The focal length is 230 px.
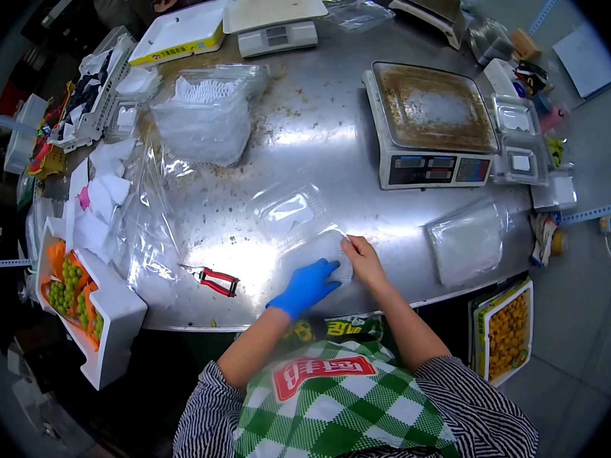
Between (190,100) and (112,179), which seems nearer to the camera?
(190,100)

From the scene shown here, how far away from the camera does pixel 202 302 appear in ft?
1.76

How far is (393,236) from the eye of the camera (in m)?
0.54

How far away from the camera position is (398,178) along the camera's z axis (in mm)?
511

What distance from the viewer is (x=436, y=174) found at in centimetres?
50.2

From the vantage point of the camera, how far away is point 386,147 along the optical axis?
1.511 feet

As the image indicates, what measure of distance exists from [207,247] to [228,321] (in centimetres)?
19.4

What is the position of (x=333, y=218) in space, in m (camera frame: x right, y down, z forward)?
(0.065, -0.024, 0.540)

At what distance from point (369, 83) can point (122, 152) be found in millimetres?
776

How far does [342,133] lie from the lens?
0.55 meters

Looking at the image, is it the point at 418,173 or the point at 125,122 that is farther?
the point at 125,122

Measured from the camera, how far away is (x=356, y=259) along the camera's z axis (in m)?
0.45

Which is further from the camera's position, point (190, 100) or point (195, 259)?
point (195, 259)

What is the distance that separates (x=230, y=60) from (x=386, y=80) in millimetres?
492

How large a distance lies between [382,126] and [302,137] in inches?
7.79

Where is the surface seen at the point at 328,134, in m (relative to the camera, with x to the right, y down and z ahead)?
(0.058, -0.236, 0.552)

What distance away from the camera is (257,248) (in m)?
0.54

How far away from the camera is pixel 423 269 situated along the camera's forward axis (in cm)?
52.8

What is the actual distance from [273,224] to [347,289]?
23.9cm

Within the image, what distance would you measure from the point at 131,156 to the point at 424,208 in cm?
87.6

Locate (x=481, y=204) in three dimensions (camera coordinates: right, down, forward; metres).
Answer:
(0.491, -0.069, 0.514)
